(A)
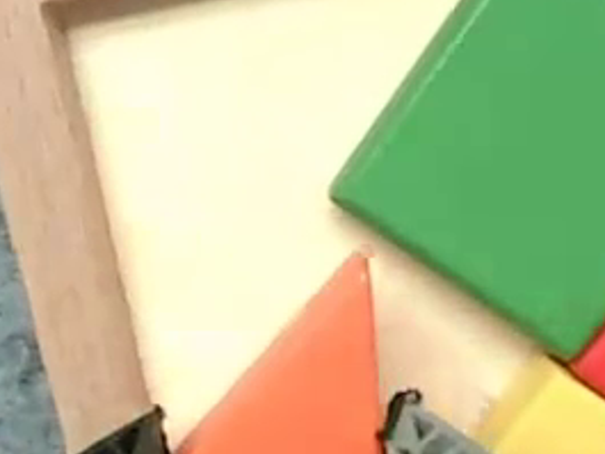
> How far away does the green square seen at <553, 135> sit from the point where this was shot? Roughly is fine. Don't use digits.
five inches
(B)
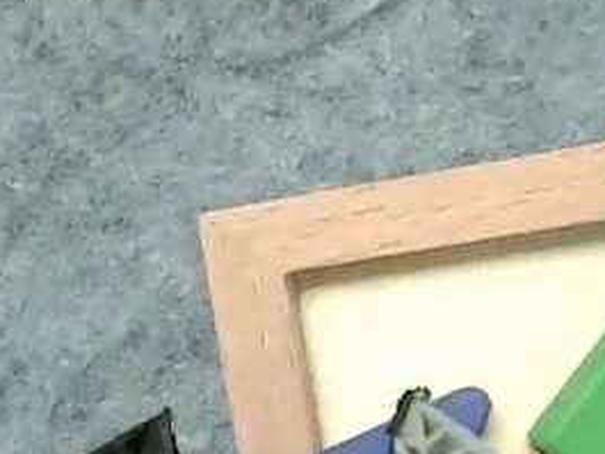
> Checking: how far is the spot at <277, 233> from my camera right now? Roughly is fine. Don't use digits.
five inches
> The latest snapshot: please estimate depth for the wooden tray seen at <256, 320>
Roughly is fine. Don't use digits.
five inches
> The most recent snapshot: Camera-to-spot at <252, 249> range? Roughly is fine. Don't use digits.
five inches
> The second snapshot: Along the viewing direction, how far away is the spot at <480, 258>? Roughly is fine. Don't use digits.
five inches
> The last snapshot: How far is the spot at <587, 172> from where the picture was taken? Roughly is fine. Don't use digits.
five inches
